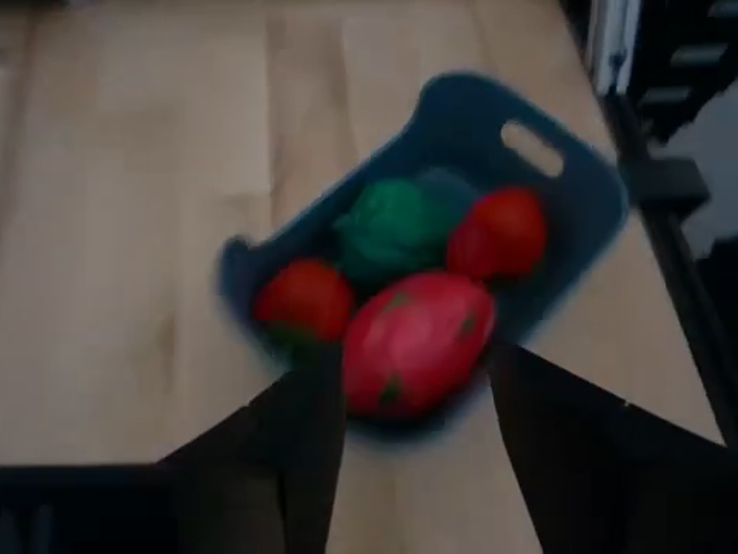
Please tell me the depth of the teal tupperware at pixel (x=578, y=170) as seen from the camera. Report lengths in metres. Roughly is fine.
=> Approx. 0.20 metres.
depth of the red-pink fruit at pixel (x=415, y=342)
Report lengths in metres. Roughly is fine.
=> Approx. 0.17 metres.
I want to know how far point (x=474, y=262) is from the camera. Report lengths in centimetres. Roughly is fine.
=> Approx. 21 centimetres.
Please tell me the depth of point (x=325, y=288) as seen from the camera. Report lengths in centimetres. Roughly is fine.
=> Approx. 20 centimetres.
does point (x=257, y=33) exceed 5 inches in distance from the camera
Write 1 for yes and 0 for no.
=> 1
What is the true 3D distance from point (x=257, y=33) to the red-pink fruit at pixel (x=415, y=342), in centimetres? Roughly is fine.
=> Approx. 23 centimetres.
